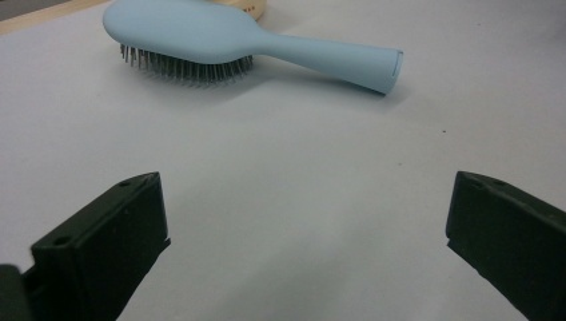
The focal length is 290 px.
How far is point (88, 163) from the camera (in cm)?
18.2
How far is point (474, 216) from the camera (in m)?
0.078
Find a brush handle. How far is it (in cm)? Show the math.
Pixel: (366, 64)
Endpoints: (257, 45), (398, 73)
Size in pixels = √((398 − 257)² + (73 − 45)²) = 144 px
True size ≈ 10.2 cm
Depth = focal length × true size ÷ size in pixels = 290 × 10.2 ÷ 144 = 20.5 cm
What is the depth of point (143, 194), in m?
0.077
